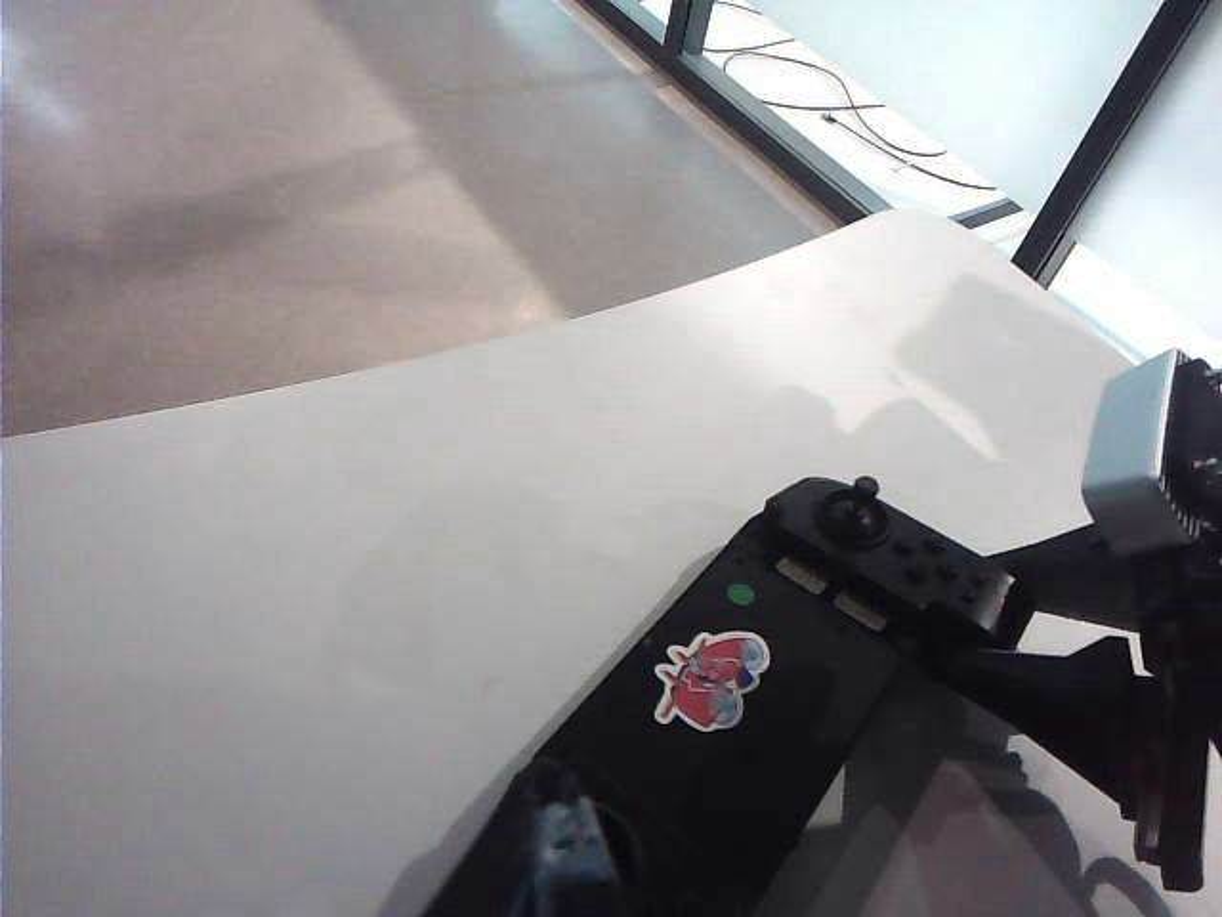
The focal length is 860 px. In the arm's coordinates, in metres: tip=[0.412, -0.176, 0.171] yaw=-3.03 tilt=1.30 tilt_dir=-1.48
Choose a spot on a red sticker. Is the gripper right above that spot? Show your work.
Red sticker: pixel (715, 669)
Where the gripper would land: below the image
Gap right in the image ≈ 0.056 m
Gap up in the image ≈ 0.125 m
Image right, in the arm's axes = (cos(yaw), sin(yaw)) = (cos(-3.03), sin(-3.03)) = (-0.994, -0.111)
Image up, in the arm's axes = (-sin(yaw), cos(yaw)) = (0.111, -0.994)
Move = gap right · image right + gap up · image up = 0.056 · (-0.994, -0.111) + 0.125 · (0.111, -0.994) = (-0.042, -0.130) m
Target = tip + move = (0.412, -0.176) + (-0.042, -0.130) = (0.370, -0.306) m
Distance to move = √((-0.042)² + (-0.130)²) = 0.137 m
Lined up (within 0.02 m)? 0.137 ≥ 0.02, so no
